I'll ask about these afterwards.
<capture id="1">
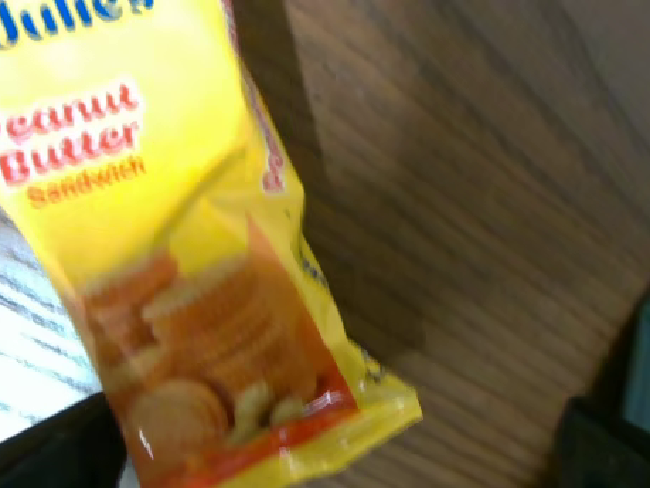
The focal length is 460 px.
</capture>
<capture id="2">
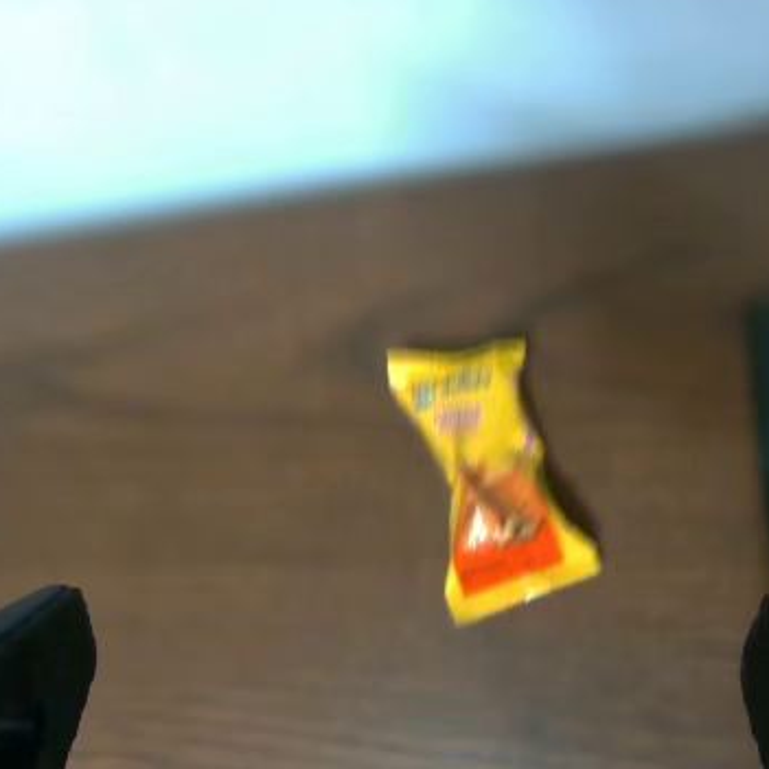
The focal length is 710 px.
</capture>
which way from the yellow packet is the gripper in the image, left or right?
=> left
